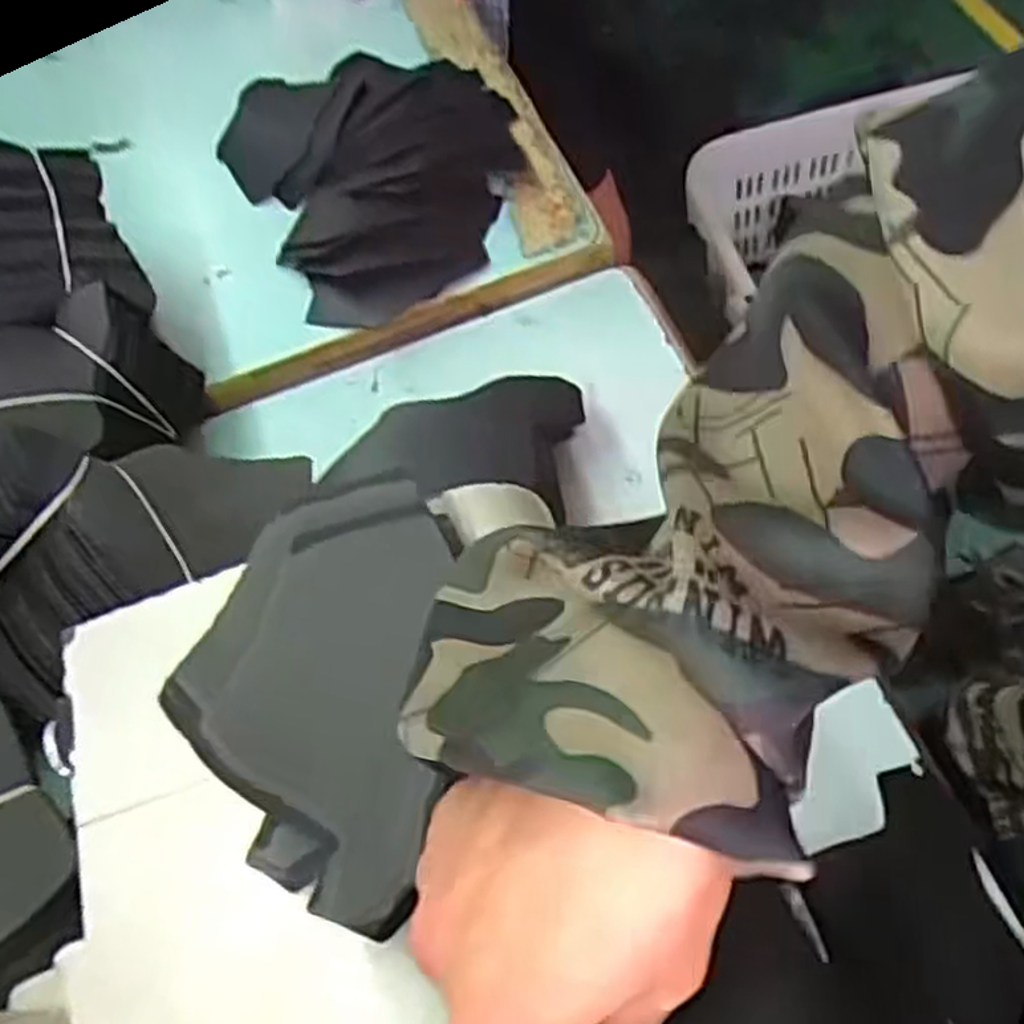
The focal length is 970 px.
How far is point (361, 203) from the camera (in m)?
0.707
